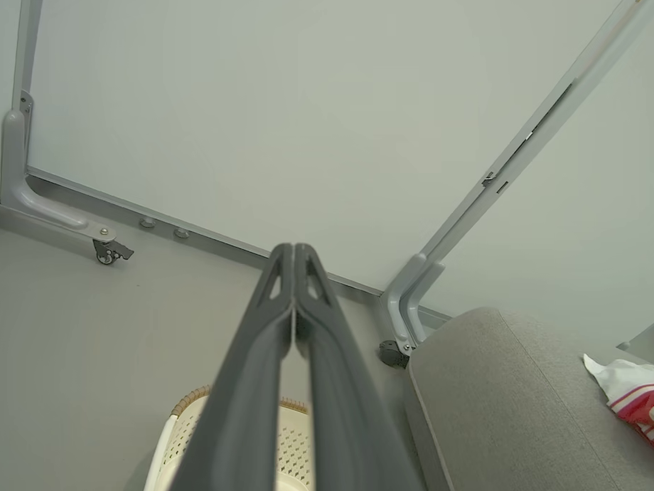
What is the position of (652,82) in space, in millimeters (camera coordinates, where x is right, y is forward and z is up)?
(691, 776, 345)

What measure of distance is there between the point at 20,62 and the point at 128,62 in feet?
0.561

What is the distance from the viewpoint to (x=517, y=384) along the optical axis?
1.845 ft

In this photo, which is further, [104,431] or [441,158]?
[441,158]

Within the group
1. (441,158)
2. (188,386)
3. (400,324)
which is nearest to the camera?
(188,386)

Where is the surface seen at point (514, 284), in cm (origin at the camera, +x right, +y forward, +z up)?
(54.0, 108.0, -11.2)

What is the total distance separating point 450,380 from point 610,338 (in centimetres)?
101.3

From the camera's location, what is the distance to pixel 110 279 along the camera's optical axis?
2.145ft

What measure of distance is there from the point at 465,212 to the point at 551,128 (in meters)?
0.251

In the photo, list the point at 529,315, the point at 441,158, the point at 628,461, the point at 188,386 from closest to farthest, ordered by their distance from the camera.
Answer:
the point at 628,461
the point at 188,386
the point at 529,315
the point at 441,158

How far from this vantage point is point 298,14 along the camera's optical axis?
1.936 feet

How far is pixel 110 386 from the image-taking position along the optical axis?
1.672 ft

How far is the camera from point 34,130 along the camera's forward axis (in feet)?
1.998

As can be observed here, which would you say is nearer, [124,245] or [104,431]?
[104,431]

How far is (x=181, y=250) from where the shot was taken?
825 millimetres

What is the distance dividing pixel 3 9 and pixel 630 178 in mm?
1290

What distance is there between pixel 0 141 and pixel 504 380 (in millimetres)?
892

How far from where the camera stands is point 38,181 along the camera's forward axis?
0.691 m

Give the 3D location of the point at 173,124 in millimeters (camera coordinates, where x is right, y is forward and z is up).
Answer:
(-306, 657, 243)

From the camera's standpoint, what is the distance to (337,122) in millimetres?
716

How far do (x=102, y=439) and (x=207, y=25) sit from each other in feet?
2.227

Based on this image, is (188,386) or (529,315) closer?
(188,386)

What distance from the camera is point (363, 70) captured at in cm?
66.6
